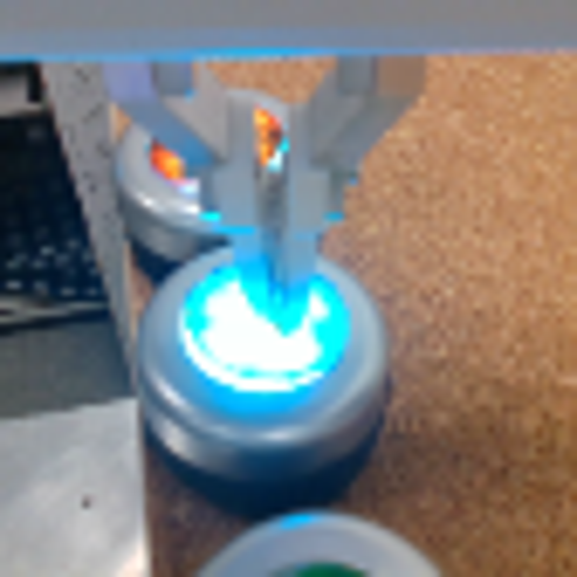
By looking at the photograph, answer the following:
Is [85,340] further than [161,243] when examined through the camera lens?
Yes

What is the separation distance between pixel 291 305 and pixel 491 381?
0.078m

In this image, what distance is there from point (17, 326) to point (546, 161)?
158.8 centimetres

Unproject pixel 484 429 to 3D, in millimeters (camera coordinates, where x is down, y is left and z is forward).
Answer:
(41, -55, 213)

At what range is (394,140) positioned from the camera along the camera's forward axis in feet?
0.954

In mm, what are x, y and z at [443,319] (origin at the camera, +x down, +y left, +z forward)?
(10, -48, 237)

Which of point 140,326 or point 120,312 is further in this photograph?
point 120,312

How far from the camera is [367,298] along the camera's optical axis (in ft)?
0.630

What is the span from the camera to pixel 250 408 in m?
0.173

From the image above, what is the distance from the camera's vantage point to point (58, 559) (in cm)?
62.8

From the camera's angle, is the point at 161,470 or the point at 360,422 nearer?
the point at 360,422

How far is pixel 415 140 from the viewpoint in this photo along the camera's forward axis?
0.955 feet

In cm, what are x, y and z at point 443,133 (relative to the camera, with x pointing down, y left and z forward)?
(-6.3, -6.0, 29.4)

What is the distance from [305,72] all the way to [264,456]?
198 millimetres

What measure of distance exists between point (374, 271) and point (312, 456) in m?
0.089

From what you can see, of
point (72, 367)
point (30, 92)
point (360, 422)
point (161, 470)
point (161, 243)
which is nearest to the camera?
point (360, 422)

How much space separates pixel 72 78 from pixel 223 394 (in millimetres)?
996

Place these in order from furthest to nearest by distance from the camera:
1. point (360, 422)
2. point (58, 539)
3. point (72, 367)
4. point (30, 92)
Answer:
point (72, 367)
point (30, 92)
point (58, 539)
point (360, 422)

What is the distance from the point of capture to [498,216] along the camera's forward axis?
0.266 m

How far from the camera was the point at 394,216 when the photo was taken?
26.5 cm

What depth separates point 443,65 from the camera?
32.2cm

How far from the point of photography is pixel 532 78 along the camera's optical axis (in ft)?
1.038

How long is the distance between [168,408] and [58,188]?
1.532 meters
